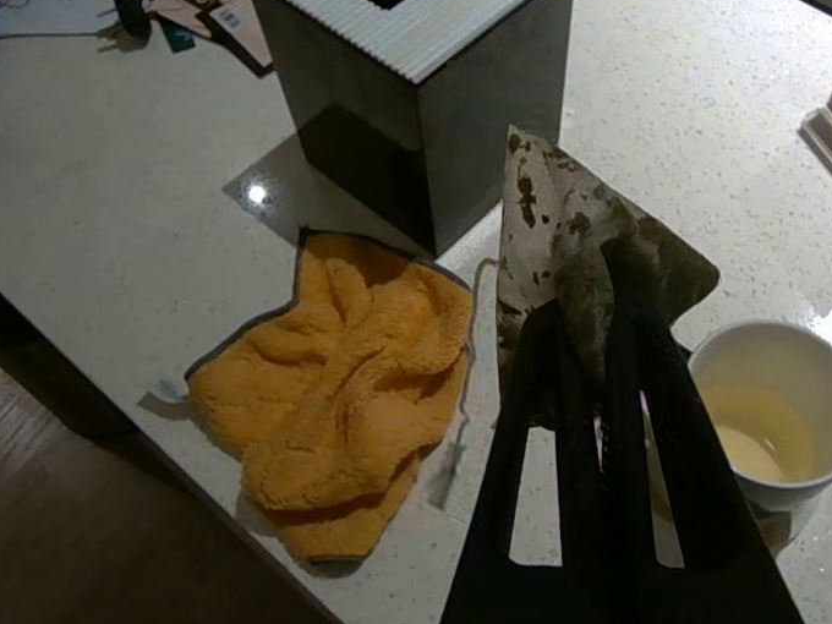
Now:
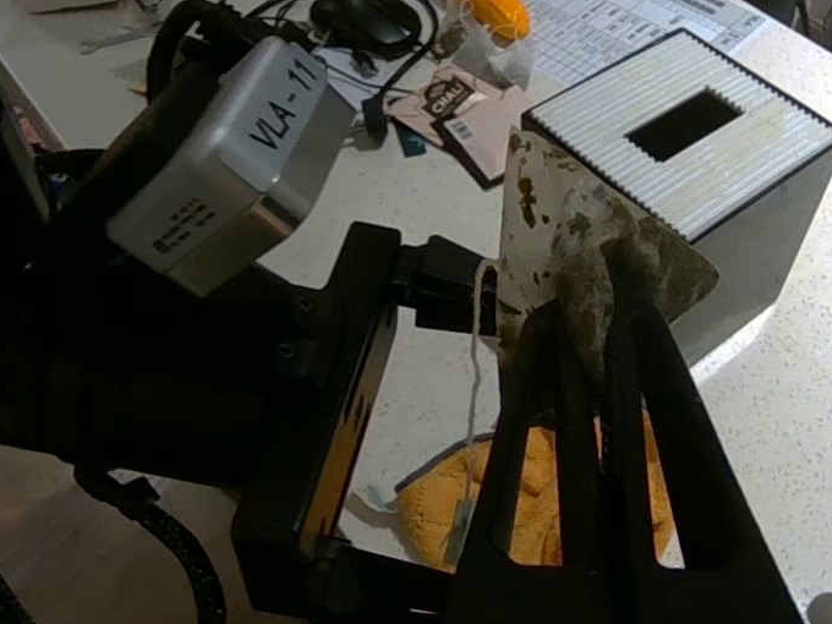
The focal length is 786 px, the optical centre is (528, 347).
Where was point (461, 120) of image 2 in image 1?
[228, 8]
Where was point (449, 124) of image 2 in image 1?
[215, 13]
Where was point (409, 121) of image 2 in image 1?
[172, 15]
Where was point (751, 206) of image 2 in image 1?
[481, 43]
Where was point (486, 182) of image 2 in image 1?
[260, 70]
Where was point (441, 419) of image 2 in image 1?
[232, 308]
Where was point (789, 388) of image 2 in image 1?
hidden
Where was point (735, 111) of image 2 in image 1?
out of view
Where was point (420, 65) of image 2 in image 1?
out of view
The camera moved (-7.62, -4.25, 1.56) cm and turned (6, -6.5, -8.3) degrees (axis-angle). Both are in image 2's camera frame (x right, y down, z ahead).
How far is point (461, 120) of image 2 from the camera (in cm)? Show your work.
Same point in image 1: (228, 8)
Lens distortion: small
Corrected for the turn = (228, 8) rotated by (-6, 6.5, 8.3) degrees = (378, 80)
Disparity in x = 378 - 461 = -83 px
Pixels from centre = 378 - 528 = -150 px
Depth = (focal length · move right - pixels from centre · move ahead) / disparity = (786 · (-7.62) - (-150) · 1.56) / (-83) = (-5989.32 - (-234)) / (-83) = -5755.32 / (-83) = 69.3 cm
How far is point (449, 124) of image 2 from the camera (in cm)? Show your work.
Same point in image 1: (215, 13)
Lens distortion: small
Corrected for the turn = (215, 13) rotated by (-6, 6.5, 8.3) degrees = (365, 83)
Disparity in x = 365 - 449 = -84 px
Pixels from centre = 365 - 528 = -163 px
Depth = (focal length · move right - pixels from centre · move ahead) / disparity = (786 · (-7.62) - (-163) · 1.56) / (-84) = (-5989.32 - (-254.28)) / (-84) = -5735.04 / (-84) = 68.3 cm
